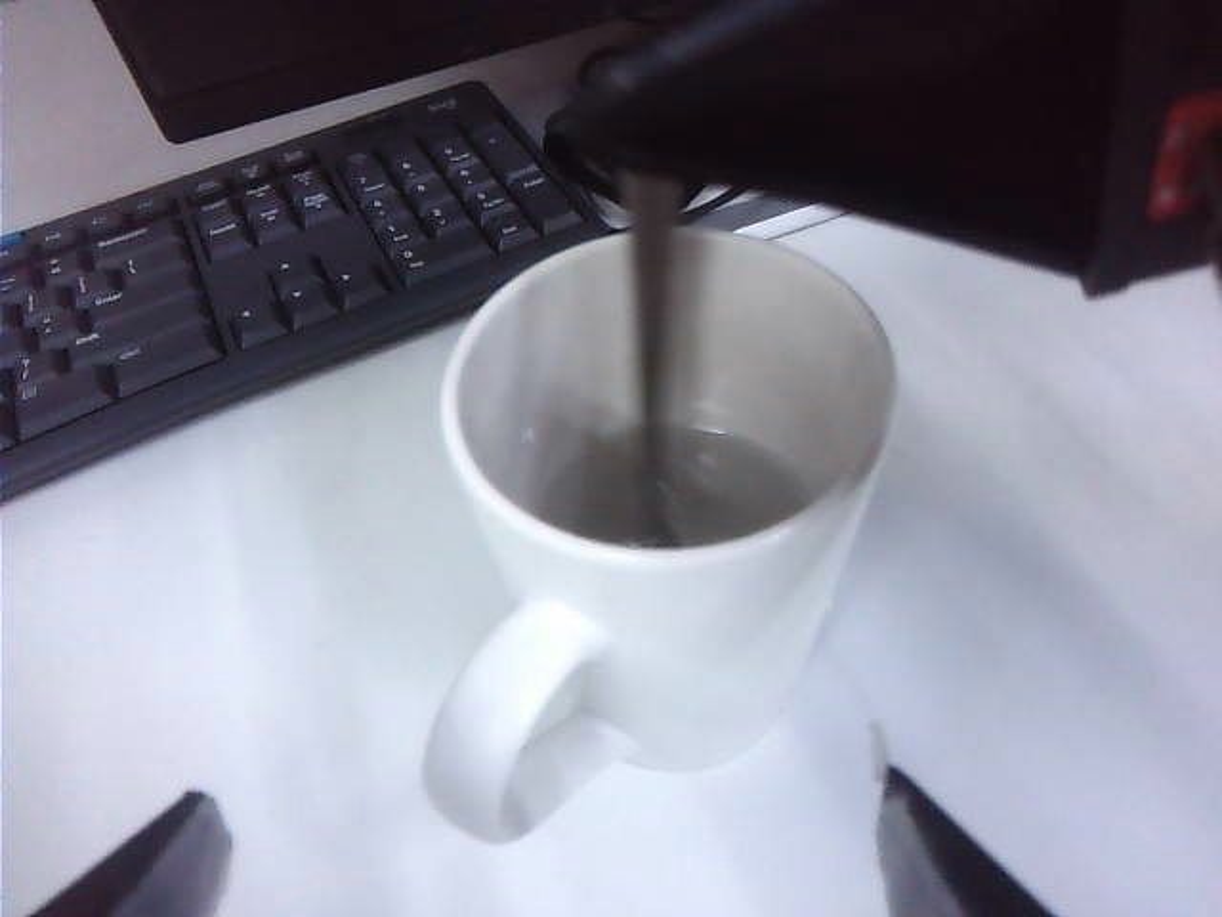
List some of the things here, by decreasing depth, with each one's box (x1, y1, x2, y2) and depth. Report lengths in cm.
1. black keyboard: [0, 84, 605, 499]; 32.6 cm
2. black monitor: [95, 0, 651, 141]; 28.4 cm
3. white mug: [424, 229, 895, 841]; 16.5 cm

